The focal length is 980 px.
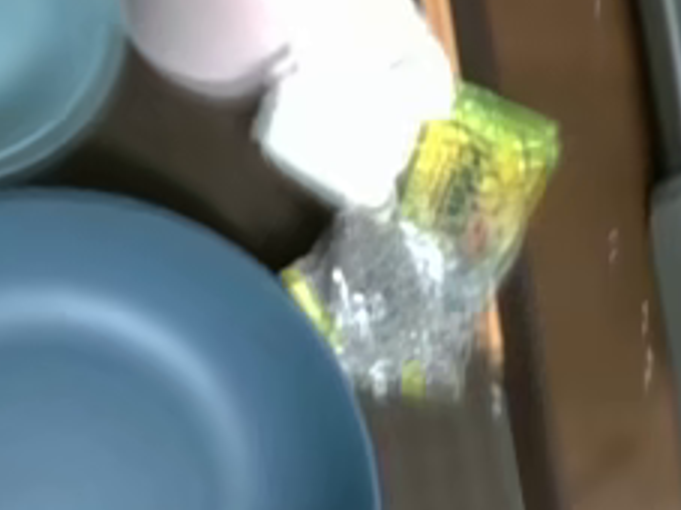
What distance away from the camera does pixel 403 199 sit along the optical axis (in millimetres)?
386

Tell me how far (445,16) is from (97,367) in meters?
0.210

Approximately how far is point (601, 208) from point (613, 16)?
10.1 cm

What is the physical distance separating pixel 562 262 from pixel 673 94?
0.325ft

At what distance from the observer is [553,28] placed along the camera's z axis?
462mm

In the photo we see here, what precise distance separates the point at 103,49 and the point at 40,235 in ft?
0.203

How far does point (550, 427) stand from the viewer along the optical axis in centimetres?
40.8

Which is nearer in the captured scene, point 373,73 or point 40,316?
point 40,316

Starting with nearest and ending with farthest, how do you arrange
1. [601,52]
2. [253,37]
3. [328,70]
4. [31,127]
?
[31,127] → [253,37] → [328,70] → [601,52]

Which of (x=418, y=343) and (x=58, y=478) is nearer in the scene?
(x=58, y=478)

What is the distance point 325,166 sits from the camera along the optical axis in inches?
14.63

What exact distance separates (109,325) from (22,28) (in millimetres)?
104

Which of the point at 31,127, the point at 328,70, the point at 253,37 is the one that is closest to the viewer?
the point at 31,127

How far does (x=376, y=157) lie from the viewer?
0.381 m

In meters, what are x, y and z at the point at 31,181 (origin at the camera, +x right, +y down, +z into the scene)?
(-0.104, -0.025, 0.347)

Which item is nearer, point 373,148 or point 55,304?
point 55,304

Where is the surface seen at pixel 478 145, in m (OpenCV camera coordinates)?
(0.058, -0.045, 0.402)

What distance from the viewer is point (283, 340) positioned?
1.102ft

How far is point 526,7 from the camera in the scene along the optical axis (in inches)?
17.99

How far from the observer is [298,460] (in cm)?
34.6

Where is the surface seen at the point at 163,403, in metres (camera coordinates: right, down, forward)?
(-0.060, 0.052, 0.347)

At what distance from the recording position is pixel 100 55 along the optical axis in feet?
1.045

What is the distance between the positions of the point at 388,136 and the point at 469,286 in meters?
0.067
